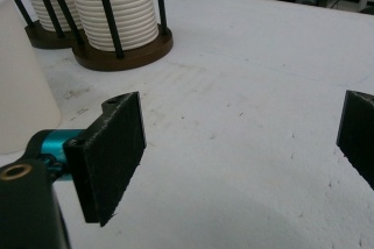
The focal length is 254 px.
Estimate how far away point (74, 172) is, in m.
0.07
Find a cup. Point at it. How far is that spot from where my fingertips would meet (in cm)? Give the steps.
Where the fingertips would meet: pixel (241, 134), depth ≈ 11.2 cm
Cup: pixel (6, 78), depth ≈ 14.7 cm
Forward = object depth − fingertip depth = 14.7 − 11.2 = 3.5 cm
Right of the fingertips ≈ -13.4 cm
Down from the fingertips ≈ -3.1 cm
Total distance = √(forward² + right² + down²) = √(3.5² + (-13.4)² + (-3.1)²) = 14.2 cm
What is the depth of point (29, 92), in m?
0.16
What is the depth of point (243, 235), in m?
0.12
